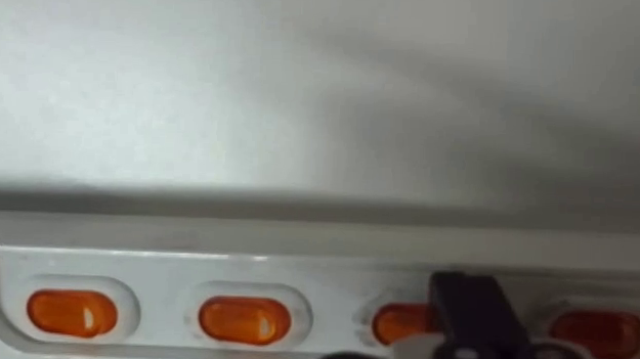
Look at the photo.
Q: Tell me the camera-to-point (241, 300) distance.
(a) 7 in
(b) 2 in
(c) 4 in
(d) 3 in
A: a
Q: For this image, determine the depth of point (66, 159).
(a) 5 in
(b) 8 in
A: b
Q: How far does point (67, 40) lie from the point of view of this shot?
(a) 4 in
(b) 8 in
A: b
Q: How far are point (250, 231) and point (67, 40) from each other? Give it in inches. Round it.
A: 3 in
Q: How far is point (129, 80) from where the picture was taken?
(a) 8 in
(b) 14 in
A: a
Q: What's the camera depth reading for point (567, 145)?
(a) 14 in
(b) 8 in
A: b
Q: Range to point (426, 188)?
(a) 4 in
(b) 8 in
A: b
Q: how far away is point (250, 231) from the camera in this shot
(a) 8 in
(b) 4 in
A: a
